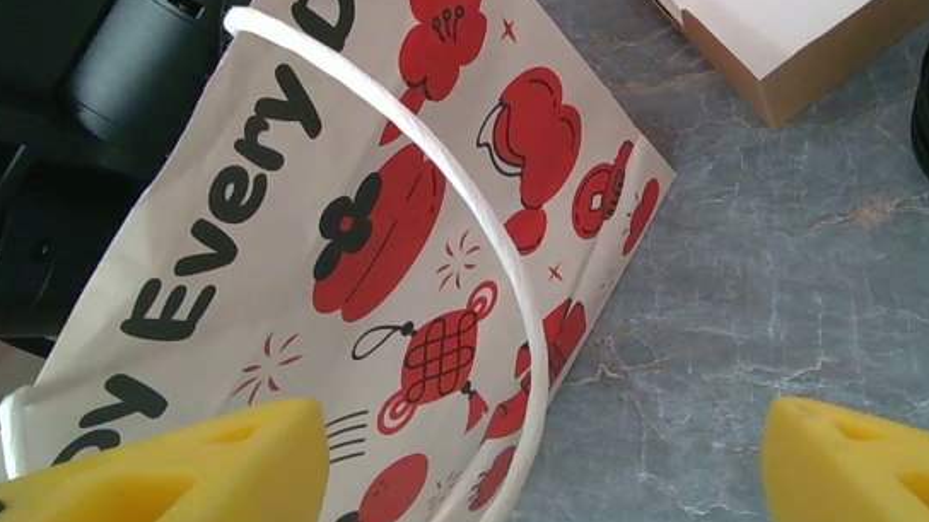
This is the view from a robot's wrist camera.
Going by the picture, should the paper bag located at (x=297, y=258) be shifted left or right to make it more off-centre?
Left
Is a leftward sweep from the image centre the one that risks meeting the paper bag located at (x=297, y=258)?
Yes
